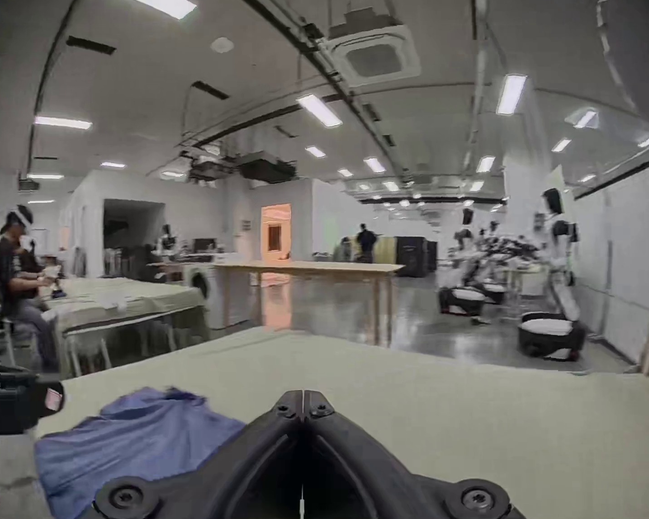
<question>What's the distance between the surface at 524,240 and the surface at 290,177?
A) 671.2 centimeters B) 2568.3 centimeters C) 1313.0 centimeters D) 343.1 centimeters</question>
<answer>A)</answer>
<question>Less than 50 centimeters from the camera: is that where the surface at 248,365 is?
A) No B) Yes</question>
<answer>A)</answer>
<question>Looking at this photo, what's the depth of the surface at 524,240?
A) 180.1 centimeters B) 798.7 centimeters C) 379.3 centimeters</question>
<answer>A)</answer>
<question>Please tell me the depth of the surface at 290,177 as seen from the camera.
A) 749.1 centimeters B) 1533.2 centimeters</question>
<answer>A)</answer>
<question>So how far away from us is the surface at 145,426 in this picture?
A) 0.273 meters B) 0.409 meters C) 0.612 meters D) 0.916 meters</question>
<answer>B)</answer>
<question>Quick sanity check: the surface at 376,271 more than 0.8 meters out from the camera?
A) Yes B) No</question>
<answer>A)</answer>
